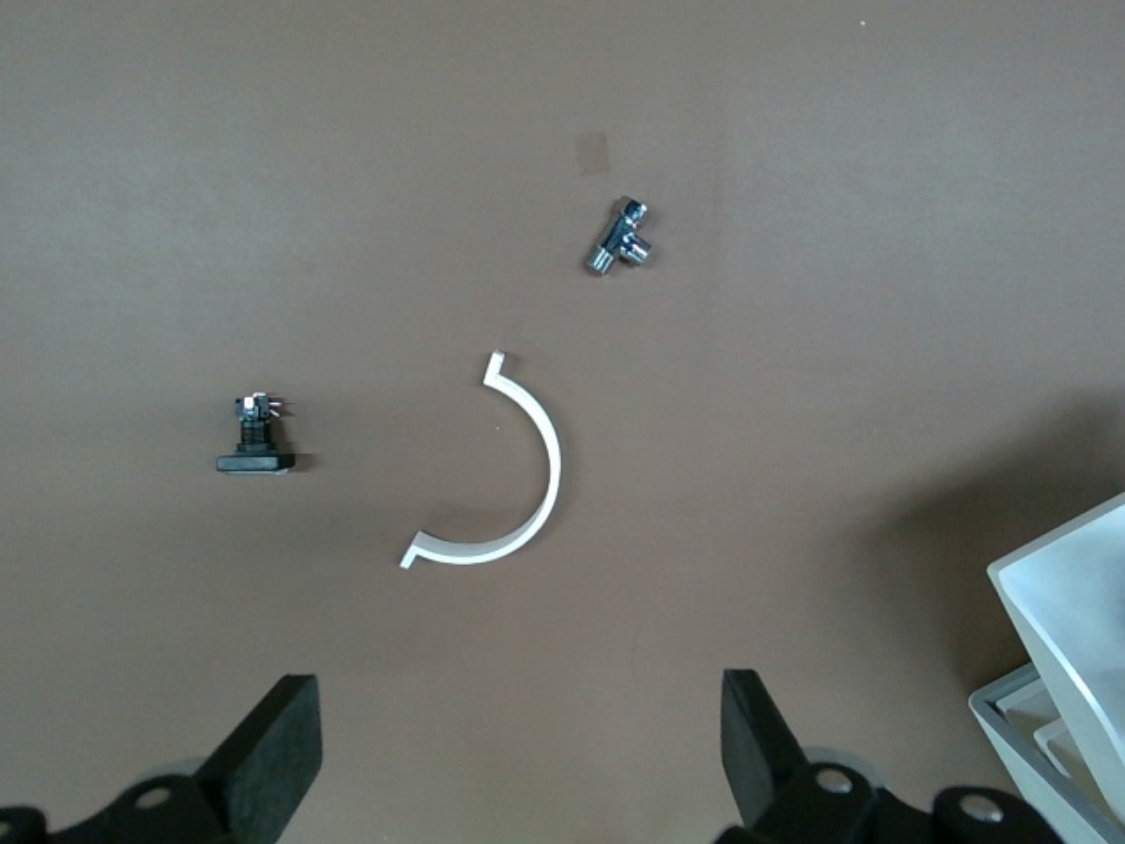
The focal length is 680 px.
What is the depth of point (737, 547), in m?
0.574
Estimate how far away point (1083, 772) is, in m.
0.498
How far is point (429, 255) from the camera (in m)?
0.526
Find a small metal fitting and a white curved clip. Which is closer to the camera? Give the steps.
Small metal fitting: at (619, 241), depth ≈ 51.1 cm
White curved clip: at (428, 545), depth ≈ 56.5 cm
Comparison: 51.1 < 56.5
Answer: small metal fitting
